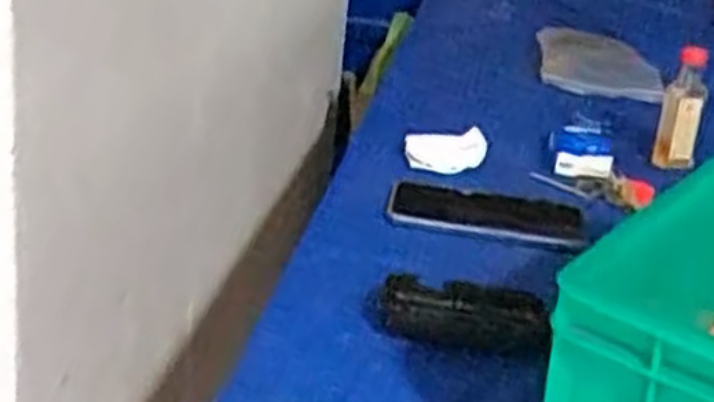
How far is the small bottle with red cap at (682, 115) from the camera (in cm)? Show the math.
Edges: (695, 44), (669, 170)
True size: about 12.9 cm
Size in pixels = sqrt((695 - 669)^2 + (170 - 44)^2) = 129 px
Focal length: about 1000 px
Depth = focal length * true size / size in pixels = 1000 * 12.9 / 129 = 100.0 cm
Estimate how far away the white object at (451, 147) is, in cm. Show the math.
Edges: (404, 157), (488, 147)
True size: about 8.1 cm
Size in pixels = sqrt((488 - 404)^2 + (157 - 147)^2) = 85 px
Depth = focal length * true size / size in pixels = 1000 * 8.1 / 85 = 95.3 cm
